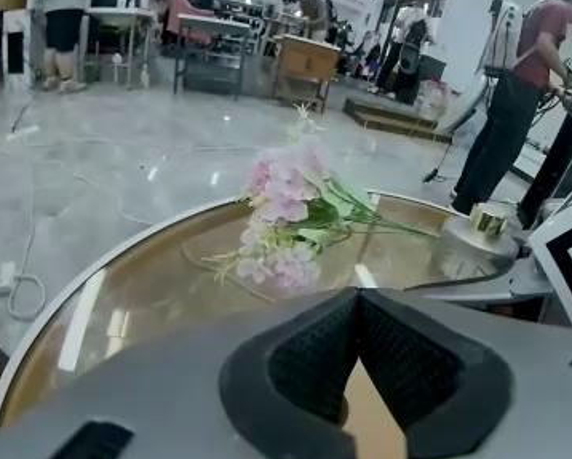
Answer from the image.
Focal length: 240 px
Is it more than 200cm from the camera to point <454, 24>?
yes
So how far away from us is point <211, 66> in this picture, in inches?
92.6in
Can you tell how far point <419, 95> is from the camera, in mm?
2817mm
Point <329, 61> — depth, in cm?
210.3cm
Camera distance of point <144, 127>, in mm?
1469mm
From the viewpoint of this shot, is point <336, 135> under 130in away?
yes
